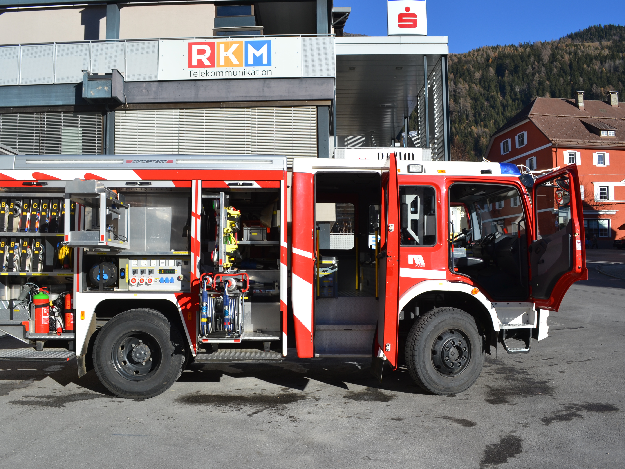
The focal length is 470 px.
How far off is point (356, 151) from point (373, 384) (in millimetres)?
8589

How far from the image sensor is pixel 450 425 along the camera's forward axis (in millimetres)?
4761

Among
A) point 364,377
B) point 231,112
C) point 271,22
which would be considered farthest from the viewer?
point 271,22

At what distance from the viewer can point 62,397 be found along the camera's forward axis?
563cm

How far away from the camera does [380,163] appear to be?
5.71 m

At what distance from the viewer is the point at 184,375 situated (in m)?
6.68

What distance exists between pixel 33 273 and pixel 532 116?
50.7m

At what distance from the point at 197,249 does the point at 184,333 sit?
3.39 feet

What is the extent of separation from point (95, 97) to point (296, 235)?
9.26 meters

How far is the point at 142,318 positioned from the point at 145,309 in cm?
13

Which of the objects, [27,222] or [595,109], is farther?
[595,109]

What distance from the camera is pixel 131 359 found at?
561 centimetres

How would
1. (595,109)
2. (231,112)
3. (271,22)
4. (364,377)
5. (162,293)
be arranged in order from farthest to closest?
1. (595,109)
2. (271,22)
3. (231,112)
4. (364,377)
5. (162,293)

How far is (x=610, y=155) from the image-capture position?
46.4 m

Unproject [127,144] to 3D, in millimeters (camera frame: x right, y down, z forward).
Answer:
(-5044, -2445, 12761)

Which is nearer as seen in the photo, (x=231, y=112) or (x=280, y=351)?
(x=280, y=351)

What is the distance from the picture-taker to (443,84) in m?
13.8

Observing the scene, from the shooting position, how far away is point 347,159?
250 inches

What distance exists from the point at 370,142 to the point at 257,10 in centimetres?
1320

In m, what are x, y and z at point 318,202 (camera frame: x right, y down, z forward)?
(0.10, -0.52, 7.45)

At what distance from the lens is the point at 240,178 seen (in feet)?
18.6

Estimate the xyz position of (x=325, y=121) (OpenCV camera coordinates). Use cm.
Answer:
(34, -300, 1246)
